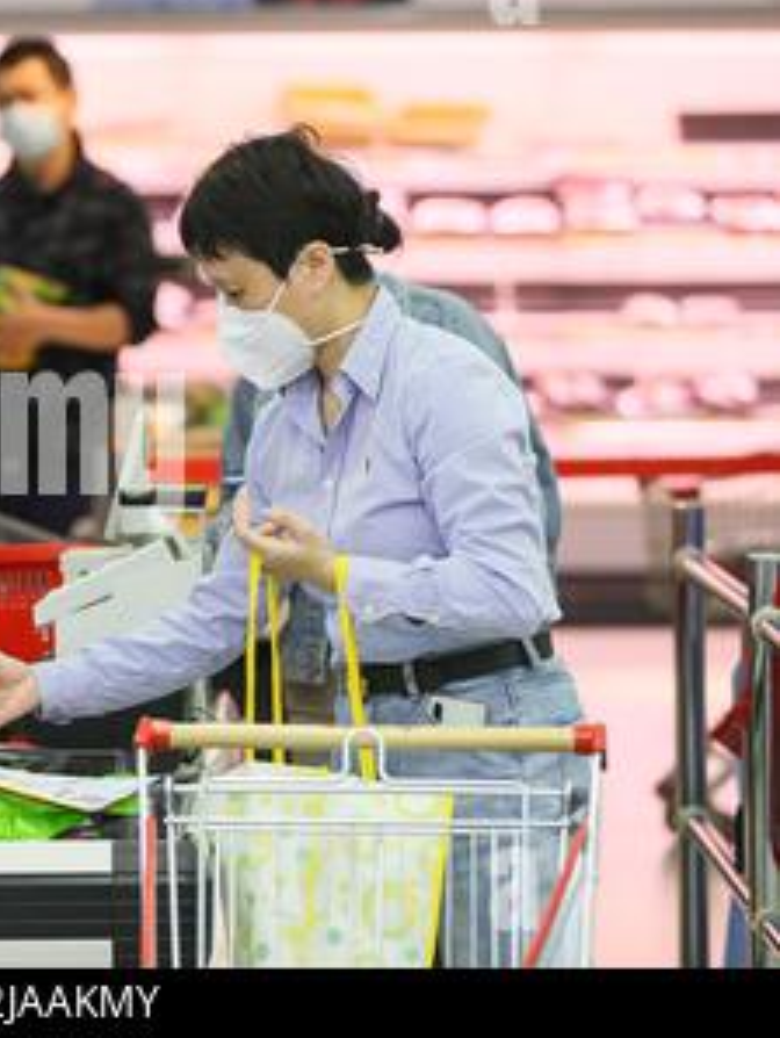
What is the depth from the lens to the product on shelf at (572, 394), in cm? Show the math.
Edge pixels: (529, 391), (611, 391)
Real span parallel to the image plane ~ 28.8 cm
Span in pixels = 611 - 529 = 82 px
Focal length ~ 5640 px
Depth = focal length * real span / span in pixels = 5640 * 28.8 / 82 = 1980.9 cm
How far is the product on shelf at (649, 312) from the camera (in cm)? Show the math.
Edge pixels: (619, 310), (680, 310)
Real span parallel to the image plane ~ 21.6 cm
Span in pixels = 680 - 619 = 61 px
Depth = focal length * real span / span in pixels = 5640 * 21.6 / 61 = 1997.1 cm
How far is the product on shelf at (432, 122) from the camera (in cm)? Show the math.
Edge pixels: (387, 123), (485, 126)
Real span parallel to the image plane ~ 34.5 cm
Span in pixels = sqrt((485 - 387)**2 + (126 - 123)**2) = 98 px
Depth = focal length * real span / span in pixels = 5640 * 34.5 / 98 = 1985.5 cm
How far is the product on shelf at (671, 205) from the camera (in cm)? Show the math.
Edge pixels: (634, 204), (708, 204)
Real span parallel to the image plane ~ 26.1 cm
Span in pixels = 708 - 634 = 74 px
Depth = focal length * real span / span in pixels = 5640 * 26.1 / 74 = 1989.2 cm
